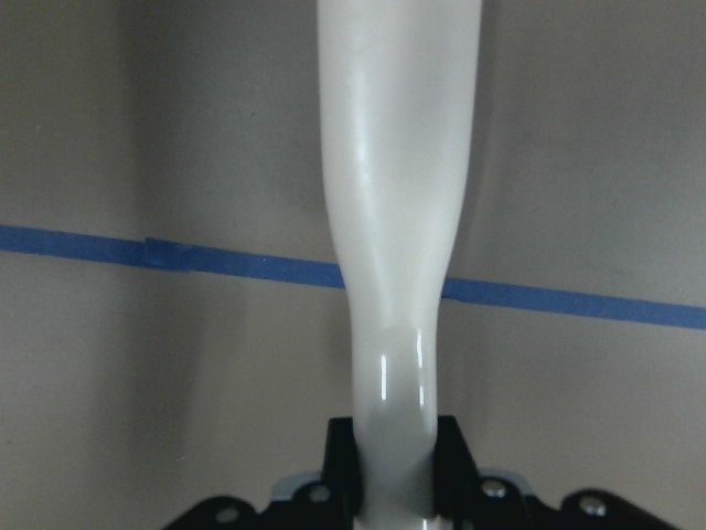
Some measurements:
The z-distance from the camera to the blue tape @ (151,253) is 19 cm.
